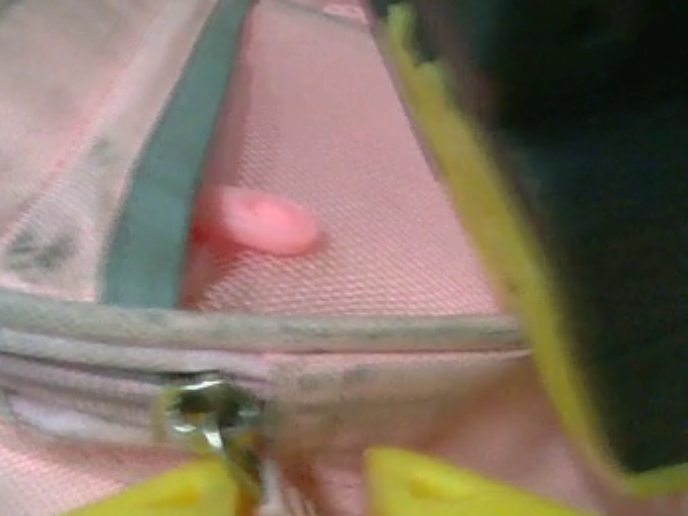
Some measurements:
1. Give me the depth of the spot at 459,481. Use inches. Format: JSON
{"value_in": 3.2}
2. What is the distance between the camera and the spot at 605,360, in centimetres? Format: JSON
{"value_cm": 5.8}
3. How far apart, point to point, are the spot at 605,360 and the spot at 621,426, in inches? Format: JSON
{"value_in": 0.3}
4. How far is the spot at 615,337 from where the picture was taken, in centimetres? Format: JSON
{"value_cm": 5.6}
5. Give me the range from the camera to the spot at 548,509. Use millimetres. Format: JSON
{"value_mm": 76}
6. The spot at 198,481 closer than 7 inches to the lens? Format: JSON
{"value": true}
